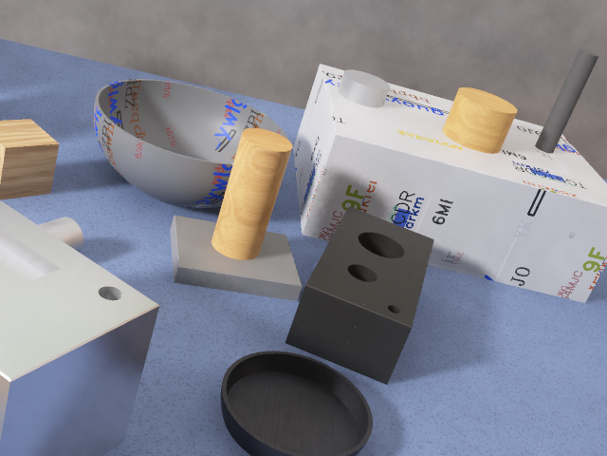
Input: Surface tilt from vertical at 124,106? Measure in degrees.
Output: About 19 deg.
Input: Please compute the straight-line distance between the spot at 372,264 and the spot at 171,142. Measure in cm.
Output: About 17.9 centimetres.
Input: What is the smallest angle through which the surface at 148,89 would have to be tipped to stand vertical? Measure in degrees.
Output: About 4 deg.
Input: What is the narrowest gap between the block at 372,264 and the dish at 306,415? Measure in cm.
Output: About 1.9 centimetres.
